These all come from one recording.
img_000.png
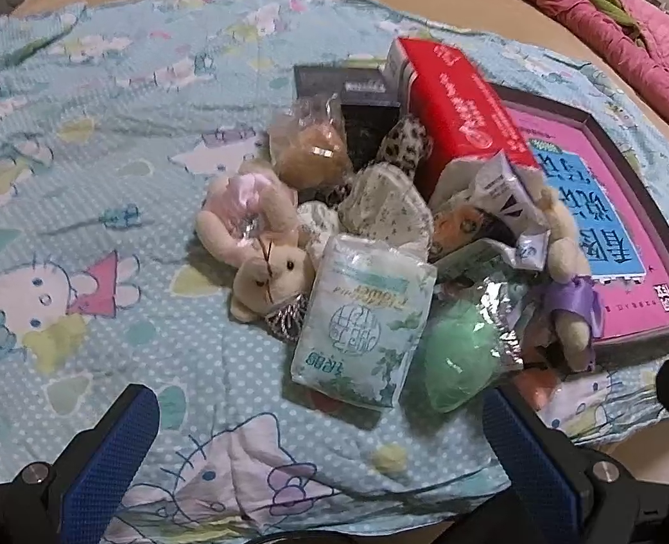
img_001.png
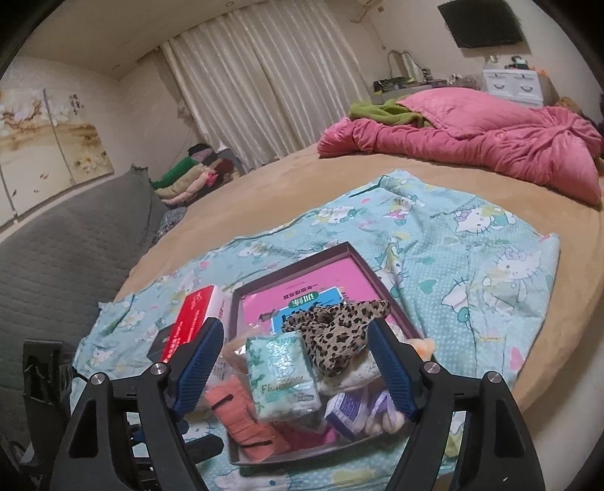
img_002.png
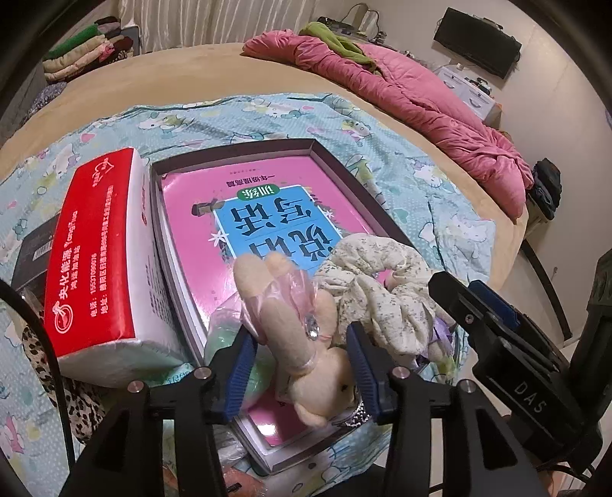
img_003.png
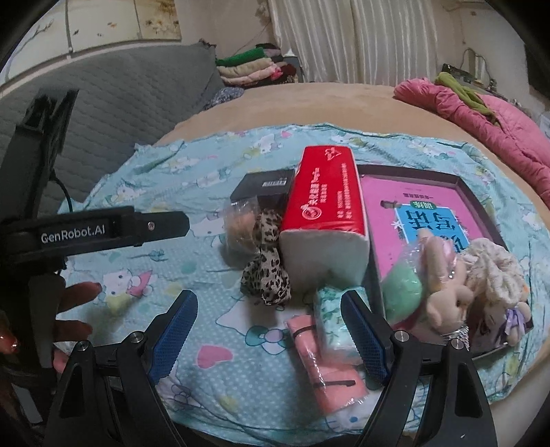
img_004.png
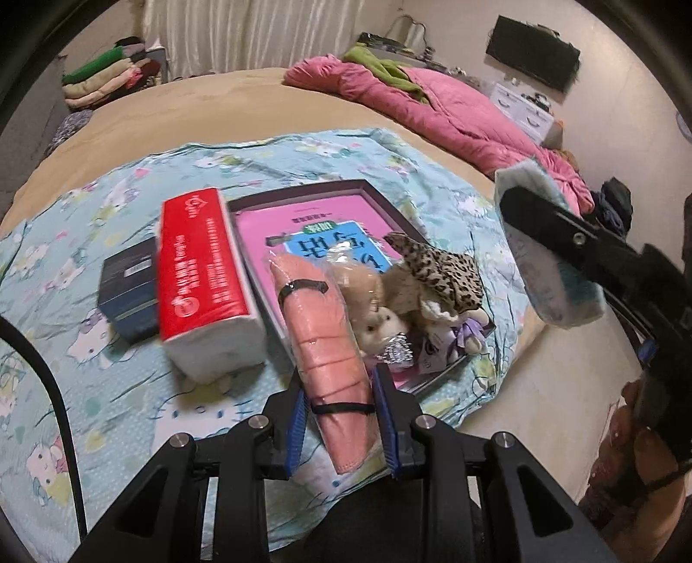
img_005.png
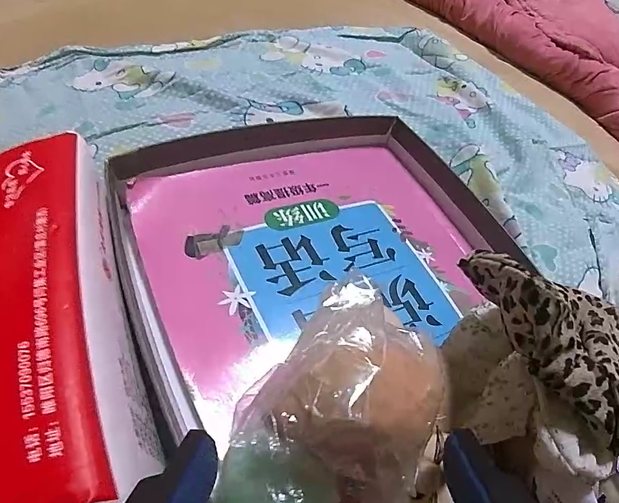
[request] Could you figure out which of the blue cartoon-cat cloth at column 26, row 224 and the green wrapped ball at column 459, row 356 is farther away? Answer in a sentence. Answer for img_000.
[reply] The blue cartoon-cat cloth is more distant.
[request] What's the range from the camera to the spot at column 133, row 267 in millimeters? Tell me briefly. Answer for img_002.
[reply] Roughly 106 mm.
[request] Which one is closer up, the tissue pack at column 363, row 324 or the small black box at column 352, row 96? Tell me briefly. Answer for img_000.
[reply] the tissue pack
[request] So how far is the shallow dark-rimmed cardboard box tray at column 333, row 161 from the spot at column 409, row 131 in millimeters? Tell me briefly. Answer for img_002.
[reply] About 439 mm.
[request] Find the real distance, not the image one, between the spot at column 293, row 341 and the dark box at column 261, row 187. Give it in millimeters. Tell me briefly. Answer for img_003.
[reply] Somewhere around 181 mm.
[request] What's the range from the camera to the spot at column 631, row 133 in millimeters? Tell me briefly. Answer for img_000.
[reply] Looks like 479 mm.
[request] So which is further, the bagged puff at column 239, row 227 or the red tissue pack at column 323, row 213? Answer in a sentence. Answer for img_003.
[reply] The bagged puff is further away.
